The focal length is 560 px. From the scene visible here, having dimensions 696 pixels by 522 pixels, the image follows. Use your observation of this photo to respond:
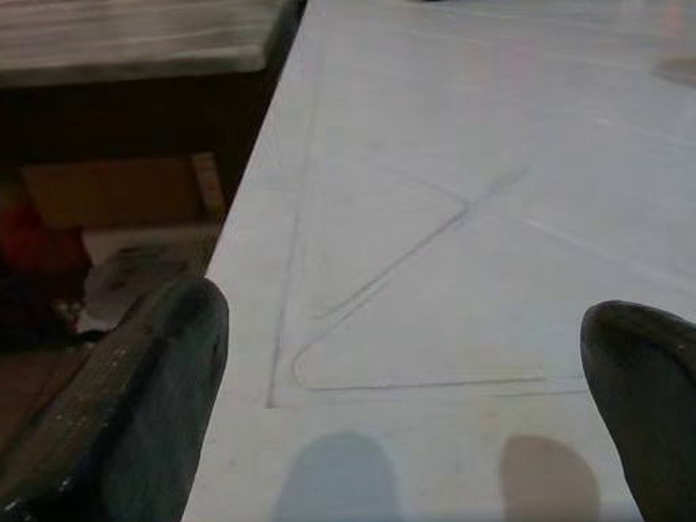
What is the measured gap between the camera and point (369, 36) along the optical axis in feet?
1.562

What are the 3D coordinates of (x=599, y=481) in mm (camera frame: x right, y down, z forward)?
(51, 45, 108)

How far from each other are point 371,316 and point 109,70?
15.79 inches

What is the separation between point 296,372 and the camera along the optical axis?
143 mm

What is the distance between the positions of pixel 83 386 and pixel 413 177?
0.608 feet

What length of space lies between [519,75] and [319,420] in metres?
0.298

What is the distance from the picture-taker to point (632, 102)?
296mm

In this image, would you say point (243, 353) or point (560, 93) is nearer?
point (243, 353)

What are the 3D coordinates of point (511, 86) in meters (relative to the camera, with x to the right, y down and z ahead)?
(0.100, -0.106, 0.335)

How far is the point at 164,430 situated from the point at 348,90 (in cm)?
30.8

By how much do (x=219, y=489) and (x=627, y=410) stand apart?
80 mm

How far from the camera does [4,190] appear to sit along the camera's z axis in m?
1.107

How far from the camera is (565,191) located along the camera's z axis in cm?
21.7

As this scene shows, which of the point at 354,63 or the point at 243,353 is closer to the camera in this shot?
the point at 243,353

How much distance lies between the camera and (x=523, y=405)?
0.128m

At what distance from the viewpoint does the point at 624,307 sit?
0.093 metres

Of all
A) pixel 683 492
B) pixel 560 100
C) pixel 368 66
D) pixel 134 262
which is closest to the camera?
pixel 683 492

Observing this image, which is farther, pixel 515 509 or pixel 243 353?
pixel 243 353

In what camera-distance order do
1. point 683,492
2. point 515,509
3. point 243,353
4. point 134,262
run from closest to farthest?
point 683,492, point 515,509, point 243,353, point 134,262

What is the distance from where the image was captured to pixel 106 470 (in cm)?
5.9

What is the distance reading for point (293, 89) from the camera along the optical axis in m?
0.362

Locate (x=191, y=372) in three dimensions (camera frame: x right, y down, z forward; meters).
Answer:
(-0.023, 0.017, 0.083)
